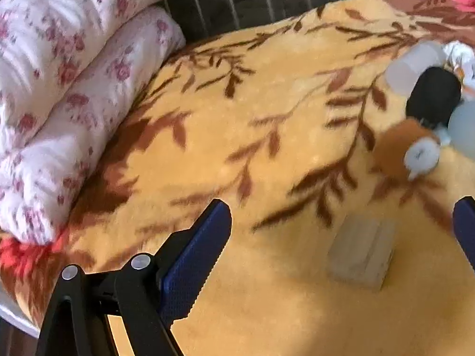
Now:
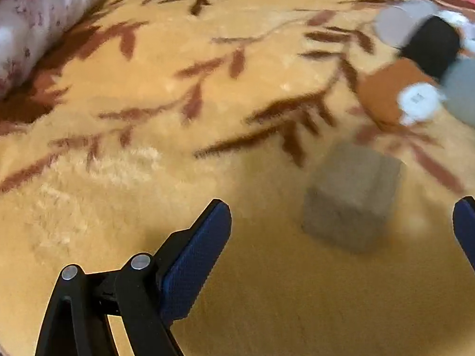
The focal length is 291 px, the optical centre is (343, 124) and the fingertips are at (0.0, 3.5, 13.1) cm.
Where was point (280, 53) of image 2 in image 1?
[307, 128]
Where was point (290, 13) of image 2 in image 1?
[312, 80]
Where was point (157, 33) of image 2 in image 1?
[203, 123]
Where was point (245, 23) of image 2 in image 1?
[275, 99]
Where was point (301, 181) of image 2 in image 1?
[329, 239]
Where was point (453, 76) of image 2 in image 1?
[457, 119]
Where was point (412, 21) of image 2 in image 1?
[414, 76]
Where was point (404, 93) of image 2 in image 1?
[407, 151]
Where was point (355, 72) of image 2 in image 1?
[372, 131]
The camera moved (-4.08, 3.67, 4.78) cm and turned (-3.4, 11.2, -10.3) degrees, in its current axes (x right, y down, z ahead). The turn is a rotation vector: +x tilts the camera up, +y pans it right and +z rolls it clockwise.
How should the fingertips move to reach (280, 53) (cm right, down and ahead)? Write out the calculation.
Same point in image 1: (307, 128)
Lens distortion: small
Corrected for the turn = (307, 128) rotated by (3.4, -11.2, 10.3) degrees = (249, 98)
Disparity in y = 98 - 53 = 45 px
Pixels from centre = 98 - 124 = -26 px
Depth = (focal length * move down - pixels from centre * move ahead) / disparity = (291 * 3.67 - (-26) * 4.78) / 45 = (1067.97 - (-124.28)) / 45 = 1192.25 / 45 = 26.5 cm
Right of the camera ≈ -5.9 cm
Down from the camera ≈ -6.6 cm
From the fingertips = (right, down, depth) - fingertips = (-5.9, -6.6, 26.5) - (0.0, 3.5, 13.1) = (-5.9, -10.1, 13.4) cm
If I closed now, would that point be between the fingertips? no
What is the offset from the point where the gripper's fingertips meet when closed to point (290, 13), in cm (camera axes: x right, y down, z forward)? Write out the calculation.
Same point in image 1: (312, 80)
Lens distortion: too large to triangulate
Depth by eye ≈ 33.0 cm
Right of the camera ≈ -6.4 cm
Down from the camera ≈ -13.4 cm
From the fingertips = (right, down, depth) - fingertips = (-6.4, -13.4, 33.0) - (0.0, 3.5, 13.1) = (-6.4, -16.9, 19.9) cm
If I closed now, would that point be between the fingertips? no
